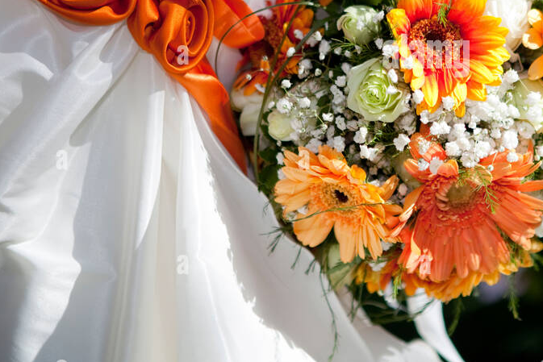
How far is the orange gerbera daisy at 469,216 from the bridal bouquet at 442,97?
Roughly 0.075 m.
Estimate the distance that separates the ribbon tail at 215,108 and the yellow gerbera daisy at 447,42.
About 0.155 m, straight-line.
